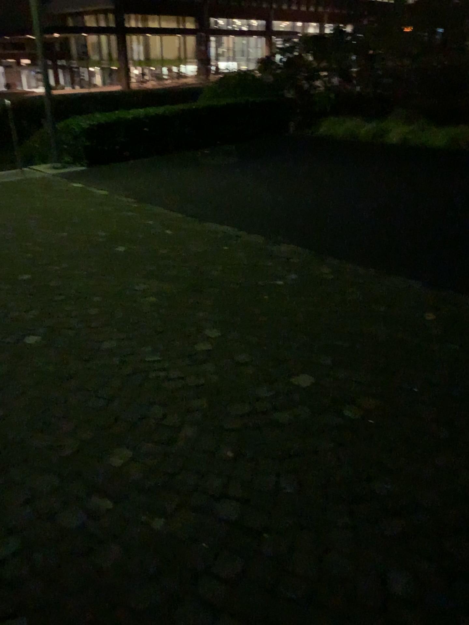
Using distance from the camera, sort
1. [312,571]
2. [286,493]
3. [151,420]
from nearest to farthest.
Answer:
1. [312,571]
2. [286,493]
3. [151,420]

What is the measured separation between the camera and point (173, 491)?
1865 millimetres

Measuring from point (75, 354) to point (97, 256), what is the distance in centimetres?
158

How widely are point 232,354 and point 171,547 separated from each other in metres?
1.19

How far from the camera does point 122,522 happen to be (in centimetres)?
174

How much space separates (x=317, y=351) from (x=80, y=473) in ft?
4.36

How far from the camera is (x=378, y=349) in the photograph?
2725 millimetres

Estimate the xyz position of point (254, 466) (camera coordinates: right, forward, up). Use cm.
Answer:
(8, 196, -60)

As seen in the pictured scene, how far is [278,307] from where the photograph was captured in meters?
3.21

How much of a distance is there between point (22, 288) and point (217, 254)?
1.47 m

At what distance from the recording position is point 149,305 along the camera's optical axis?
3.27 meters

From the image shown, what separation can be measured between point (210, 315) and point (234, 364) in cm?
58

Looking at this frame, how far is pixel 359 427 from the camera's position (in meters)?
2.15

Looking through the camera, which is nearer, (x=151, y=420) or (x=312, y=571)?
(x=312, y=571)

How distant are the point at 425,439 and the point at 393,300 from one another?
1362 mm

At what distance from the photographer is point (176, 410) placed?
229cm

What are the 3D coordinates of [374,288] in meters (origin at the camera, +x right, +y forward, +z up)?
(0.93, 3.46, 0.12)

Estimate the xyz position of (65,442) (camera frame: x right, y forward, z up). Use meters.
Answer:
(-0.68, 2.11, -0.55)

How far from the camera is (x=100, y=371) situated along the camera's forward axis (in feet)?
8.46

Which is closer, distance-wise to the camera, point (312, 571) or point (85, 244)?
point (312, 571)

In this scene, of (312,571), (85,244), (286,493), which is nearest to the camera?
(312,571)

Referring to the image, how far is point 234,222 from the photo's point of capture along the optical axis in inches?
194
